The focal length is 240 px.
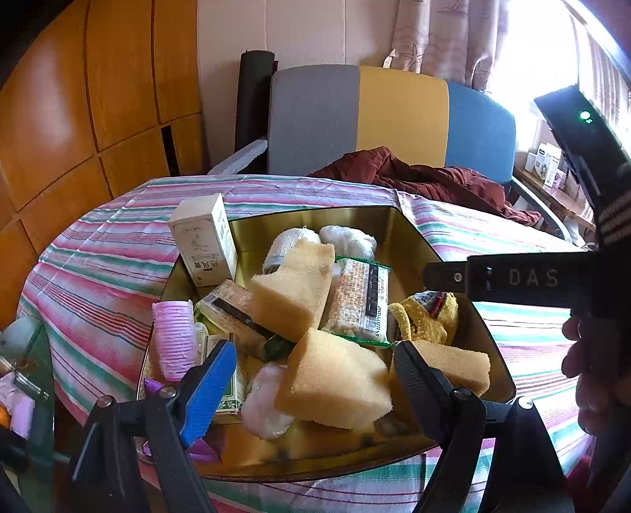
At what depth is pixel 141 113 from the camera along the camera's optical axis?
2.126 feet

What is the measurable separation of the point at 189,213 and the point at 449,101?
1.050 meters

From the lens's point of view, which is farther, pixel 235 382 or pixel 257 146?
pixel 257 146

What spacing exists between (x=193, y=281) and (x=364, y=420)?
0.241 metres

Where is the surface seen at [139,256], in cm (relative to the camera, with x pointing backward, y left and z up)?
(-32.7, 29.0, 3.3)

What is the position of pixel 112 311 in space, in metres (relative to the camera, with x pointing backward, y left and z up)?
(-0.243, 0.274, -0.048)

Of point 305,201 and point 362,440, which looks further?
point 305,201

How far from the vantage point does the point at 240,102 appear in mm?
889

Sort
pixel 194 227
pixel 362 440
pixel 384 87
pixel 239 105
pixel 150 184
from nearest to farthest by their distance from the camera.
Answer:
pixel 362 440
pixel 194 227
pixel 150 184
pixel 384 87
pixel 239 105

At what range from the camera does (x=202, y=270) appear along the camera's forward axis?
25.6 cm

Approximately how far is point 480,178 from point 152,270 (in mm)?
785

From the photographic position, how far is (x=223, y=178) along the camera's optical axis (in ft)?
1.766

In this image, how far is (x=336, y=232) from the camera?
11.38 inches

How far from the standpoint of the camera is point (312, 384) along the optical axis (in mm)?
123

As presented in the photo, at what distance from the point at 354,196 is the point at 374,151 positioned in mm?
242

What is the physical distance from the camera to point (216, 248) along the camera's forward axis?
24.0 centimetres

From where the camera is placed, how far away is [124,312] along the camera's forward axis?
242 mm

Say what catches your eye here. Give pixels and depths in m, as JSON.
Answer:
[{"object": "yellow sponge", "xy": [335, 385], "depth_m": 0.126}, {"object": "snack packet", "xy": [361, 302], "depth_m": 0.203}, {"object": "pink curler", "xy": [174, 339], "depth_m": 0.160}, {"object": "yellow sock", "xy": [428, 318], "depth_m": 0.185}, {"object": "dark red garment", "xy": [414, 178], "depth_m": 0.565}, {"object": "white box", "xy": [205, 241], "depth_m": 0.231}]
